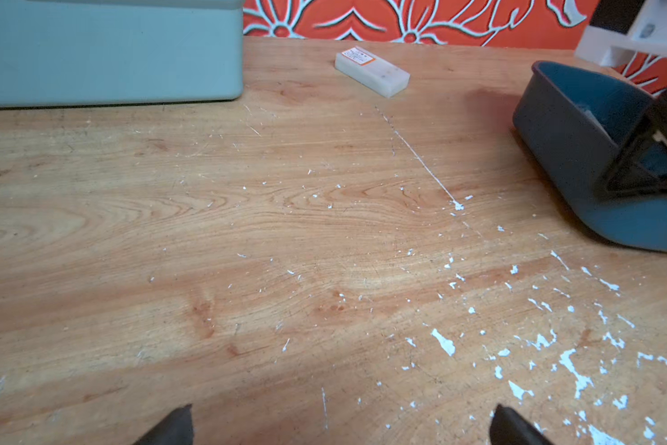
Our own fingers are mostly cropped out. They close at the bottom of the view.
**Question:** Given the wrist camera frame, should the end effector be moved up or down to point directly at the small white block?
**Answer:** up

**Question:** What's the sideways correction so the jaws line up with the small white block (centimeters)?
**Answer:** right: 5.6

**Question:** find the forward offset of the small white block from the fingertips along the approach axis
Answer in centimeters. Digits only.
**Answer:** 39.0

